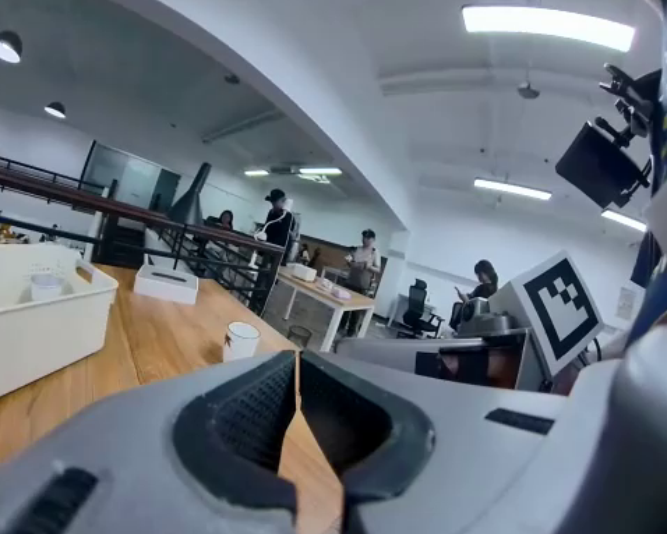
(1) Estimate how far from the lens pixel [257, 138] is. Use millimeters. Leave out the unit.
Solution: 4315
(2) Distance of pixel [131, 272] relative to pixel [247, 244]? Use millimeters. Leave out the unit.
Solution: 908
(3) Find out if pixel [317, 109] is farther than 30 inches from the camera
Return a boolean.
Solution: true
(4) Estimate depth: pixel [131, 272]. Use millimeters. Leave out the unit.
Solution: 589
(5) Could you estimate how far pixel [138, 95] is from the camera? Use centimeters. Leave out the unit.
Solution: 237.6
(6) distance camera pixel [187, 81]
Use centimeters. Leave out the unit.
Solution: 232.5
